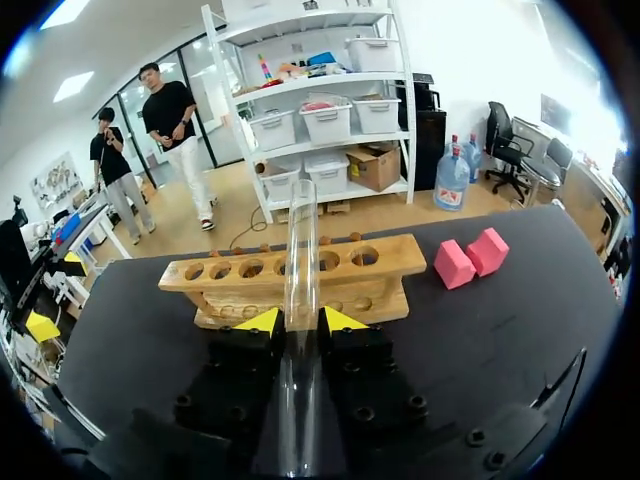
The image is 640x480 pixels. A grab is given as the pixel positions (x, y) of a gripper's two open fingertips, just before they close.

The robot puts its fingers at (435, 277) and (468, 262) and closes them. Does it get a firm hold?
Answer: Yes

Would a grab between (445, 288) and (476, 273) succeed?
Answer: Yes

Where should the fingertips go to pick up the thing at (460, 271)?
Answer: [[428, 255], [479, 282]]

